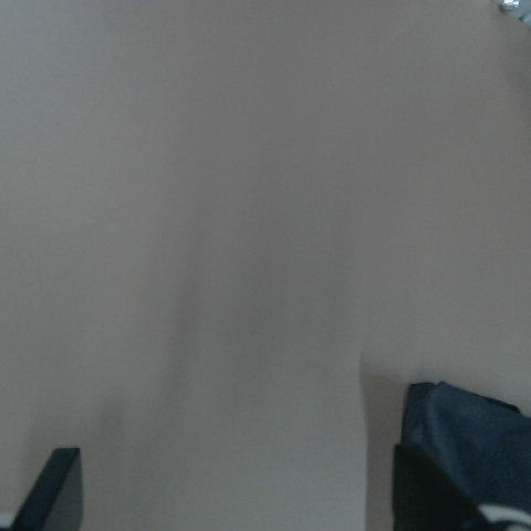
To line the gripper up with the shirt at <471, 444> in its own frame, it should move 114 millimetres to the right and 32 millimetres down.
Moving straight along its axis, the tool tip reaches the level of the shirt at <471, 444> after 72 millimetres.
